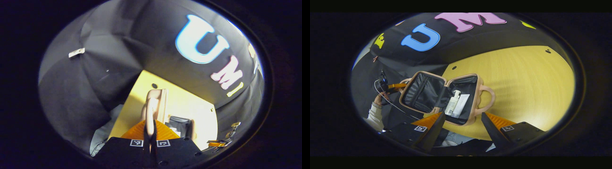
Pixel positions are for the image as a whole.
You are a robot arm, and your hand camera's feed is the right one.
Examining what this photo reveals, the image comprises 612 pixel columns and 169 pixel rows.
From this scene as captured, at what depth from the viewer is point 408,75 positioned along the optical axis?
1.792ft

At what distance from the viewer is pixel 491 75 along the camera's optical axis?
14.59 inches

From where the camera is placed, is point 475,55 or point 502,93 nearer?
point 502,93

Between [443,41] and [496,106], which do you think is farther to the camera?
[443,41]

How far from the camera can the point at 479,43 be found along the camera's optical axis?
0.408m

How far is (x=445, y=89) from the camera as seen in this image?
16.51 inches

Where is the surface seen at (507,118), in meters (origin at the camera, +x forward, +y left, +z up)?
(0.210, -0.181, -0.129)

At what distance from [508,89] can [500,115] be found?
135mm

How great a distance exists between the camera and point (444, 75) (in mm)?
705

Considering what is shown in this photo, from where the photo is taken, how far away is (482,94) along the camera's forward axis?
337 millimetres

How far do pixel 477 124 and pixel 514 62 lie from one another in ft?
1.474

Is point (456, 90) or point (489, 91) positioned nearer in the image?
point (489, 91)

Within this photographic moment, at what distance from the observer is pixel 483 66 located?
43.9 cm

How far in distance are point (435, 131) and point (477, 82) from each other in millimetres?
276

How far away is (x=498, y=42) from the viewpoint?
35.3 cm

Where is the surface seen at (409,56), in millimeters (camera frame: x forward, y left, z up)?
(408, 449, 338)

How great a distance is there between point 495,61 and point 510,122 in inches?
17.35
